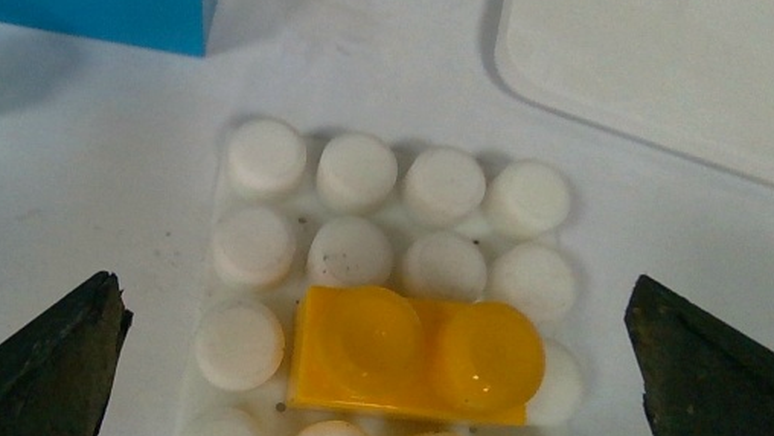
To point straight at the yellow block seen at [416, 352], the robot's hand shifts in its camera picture down.
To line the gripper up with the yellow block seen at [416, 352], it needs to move 0.017 m to the right.
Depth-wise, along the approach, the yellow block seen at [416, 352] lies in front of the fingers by 0.032 m.
